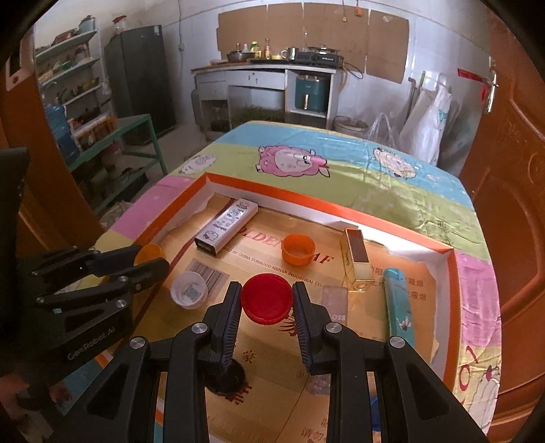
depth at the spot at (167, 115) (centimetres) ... 212.3
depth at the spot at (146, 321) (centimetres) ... 15.0
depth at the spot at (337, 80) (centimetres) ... 113.8
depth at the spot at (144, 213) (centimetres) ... 24.3
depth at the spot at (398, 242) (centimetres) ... 18.6
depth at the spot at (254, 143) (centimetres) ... 37.0
